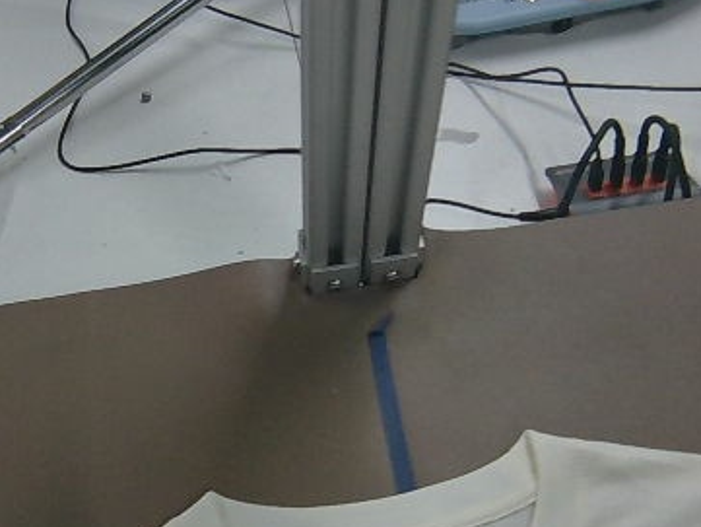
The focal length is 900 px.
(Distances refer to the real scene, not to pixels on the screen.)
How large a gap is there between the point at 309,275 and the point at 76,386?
14.4 cm

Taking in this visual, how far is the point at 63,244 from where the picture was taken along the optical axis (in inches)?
26.56

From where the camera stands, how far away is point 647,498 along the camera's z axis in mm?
449

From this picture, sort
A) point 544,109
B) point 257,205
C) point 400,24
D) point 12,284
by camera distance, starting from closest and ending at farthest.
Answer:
point 400,24
point 12,284
point 257,205
point 544,109

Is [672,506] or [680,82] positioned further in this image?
[680,82]

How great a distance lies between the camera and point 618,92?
767 mm

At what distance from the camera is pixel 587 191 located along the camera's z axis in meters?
0.67

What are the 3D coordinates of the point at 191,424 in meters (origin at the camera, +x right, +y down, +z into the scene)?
(-0.084, 0.086, 0.471)

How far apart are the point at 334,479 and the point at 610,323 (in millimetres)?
177

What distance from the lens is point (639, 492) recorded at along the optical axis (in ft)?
1.48

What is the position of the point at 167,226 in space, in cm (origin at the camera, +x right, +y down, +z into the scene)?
(-14.0, -2.9, 68.6)

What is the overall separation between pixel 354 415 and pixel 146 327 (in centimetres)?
13.0

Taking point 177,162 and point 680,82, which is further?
point 680,82

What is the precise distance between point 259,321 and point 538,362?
0.15 m

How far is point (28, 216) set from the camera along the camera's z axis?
69.0 centimetres

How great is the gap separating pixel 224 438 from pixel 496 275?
0.18m

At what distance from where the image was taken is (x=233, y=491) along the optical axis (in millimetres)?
449

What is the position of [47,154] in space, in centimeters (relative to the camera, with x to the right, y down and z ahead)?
(-24.8, -9.0, 73.0)

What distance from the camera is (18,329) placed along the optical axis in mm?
505

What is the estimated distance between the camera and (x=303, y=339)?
50.4cm

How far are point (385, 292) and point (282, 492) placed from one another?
134mm

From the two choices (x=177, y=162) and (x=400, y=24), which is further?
(x=177, y=162)

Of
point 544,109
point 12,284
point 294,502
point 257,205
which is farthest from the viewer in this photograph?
point 544,109
